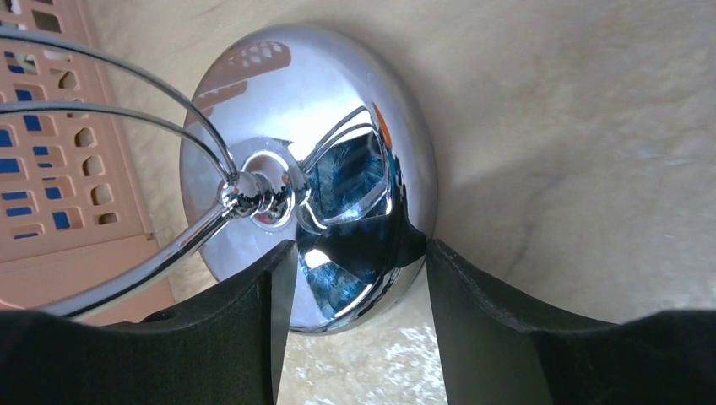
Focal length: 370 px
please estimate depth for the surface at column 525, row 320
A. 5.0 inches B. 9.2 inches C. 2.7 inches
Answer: C
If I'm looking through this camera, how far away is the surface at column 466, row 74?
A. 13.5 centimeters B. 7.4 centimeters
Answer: A
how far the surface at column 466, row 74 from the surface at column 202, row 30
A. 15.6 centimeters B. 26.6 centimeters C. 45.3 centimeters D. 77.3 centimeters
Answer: A
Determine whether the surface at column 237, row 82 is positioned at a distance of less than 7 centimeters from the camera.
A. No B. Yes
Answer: A
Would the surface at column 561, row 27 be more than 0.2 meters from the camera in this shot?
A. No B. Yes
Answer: A
